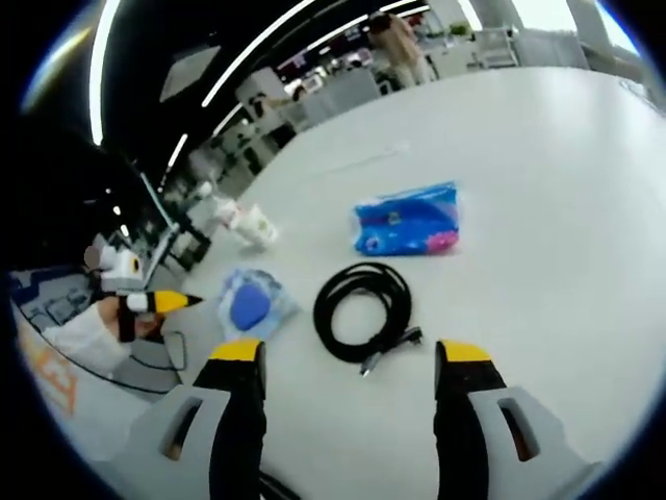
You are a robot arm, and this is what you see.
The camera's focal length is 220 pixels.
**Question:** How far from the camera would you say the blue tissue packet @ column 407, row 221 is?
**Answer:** It's 25.7 cm away.

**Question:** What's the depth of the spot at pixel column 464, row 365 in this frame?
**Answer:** I'd say 6.8 cm.

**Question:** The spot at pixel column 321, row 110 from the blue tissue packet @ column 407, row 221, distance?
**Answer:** Close to 109.1 cm.

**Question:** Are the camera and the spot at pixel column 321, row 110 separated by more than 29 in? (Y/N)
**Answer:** Y.

